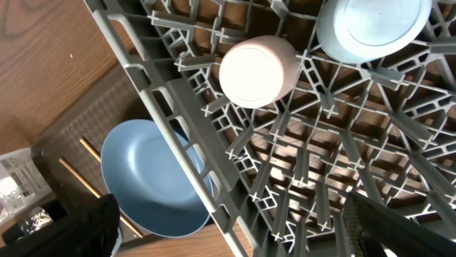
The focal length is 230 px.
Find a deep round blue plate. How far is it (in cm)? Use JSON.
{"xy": [146, 179], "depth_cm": 41.8}
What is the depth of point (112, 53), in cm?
36.8
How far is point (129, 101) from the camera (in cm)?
38.2
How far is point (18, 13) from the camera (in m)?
0.41
